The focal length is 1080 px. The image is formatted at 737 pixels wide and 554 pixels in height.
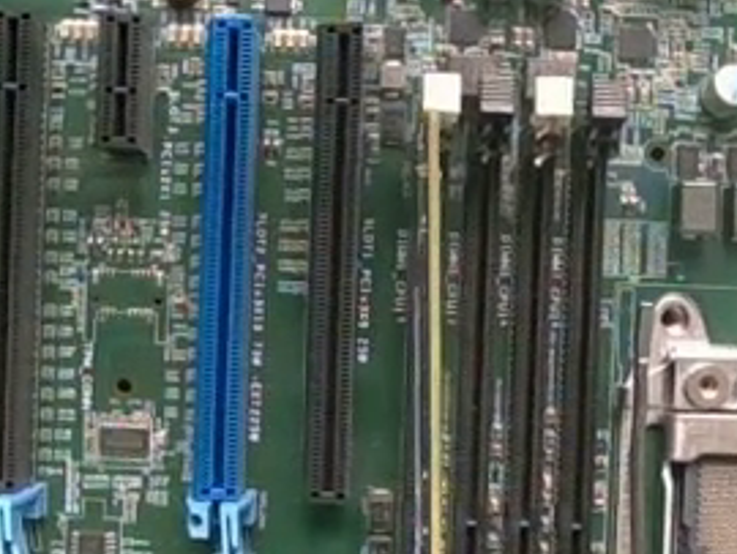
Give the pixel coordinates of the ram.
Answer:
(438,353)

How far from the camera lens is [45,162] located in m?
0.21

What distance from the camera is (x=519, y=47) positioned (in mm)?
212

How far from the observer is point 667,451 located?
0.21 m

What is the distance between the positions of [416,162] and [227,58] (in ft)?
0.13

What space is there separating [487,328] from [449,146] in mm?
36

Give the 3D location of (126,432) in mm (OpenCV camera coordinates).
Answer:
(-47, 30, 208)

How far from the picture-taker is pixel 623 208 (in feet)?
0.69

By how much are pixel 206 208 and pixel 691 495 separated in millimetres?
109

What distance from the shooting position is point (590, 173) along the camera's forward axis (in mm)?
208

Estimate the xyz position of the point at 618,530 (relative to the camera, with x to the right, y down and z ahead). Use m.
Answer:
(0.049, 0.050, 0.209)

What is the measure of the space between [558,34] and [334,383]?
0.08 meters

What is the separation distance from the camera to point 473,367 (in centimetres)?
20.9

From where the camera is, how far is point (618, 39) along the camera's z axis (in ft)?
0.70

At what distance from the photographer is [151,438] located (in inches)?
8.21
